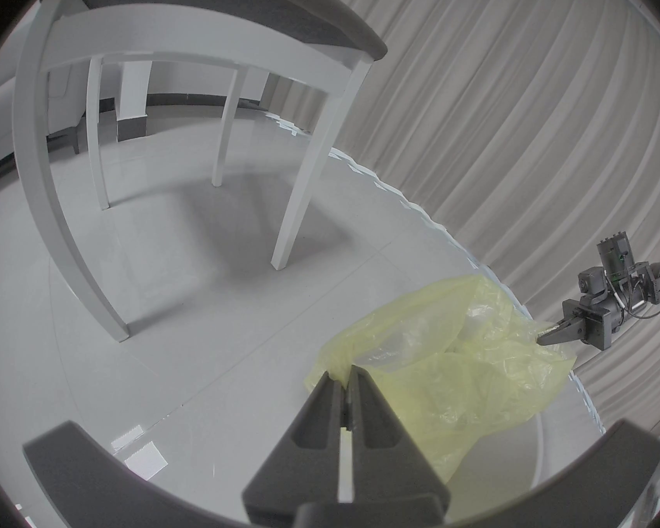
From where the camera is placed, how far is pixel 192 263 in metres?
0.367

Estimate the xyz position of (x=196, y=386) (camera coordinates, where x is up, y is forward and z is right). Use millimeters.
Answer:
(-178, 237, -196)

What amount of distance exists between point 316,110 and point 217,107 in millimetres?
800

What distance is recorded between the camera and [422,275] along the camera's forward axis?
692 millimetres

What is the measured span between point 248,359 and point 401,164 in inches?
50.49

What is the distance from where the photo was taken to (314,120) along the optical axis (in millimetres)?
1327

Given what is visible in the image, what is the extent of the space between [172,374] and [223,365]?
0.081m

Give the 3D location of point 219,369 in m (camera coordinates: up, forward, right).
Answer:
(-0.161, 0.269, -0.171)

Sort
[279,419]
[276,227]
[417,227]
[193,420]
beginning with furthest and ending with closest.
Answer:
[417,227]
[276,227]
[279,419]
[193,420]

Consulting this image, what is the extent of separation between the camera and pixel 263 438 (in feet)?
0.742

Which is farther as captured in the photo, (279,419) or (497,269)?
(497,269)

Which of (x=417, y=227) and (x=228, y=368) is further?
(x=417, y=227)

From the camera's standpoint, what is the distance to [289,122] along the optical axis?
1.458 m

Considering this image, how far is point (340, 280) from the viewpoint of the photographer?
0.509 m

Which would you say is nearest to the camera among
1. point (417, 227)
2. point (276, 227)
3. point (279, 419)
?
point (279, 419)

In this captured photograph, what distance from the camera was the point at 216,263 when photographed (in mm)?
392

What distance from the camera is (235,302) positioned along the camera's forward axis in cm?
35.5

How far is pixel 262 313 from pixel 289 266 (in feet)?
0.456

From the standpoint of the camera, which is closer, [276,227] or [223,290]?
[223,290]

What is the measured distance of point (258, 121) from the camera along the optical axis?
50.53 inches

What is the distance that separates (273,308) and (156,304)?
21.6cm

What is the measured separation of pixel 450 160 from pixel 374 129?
1.669 ft

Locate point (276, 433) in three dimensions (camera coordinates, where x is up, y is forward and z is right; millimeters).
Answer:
(-246, 238, -81)
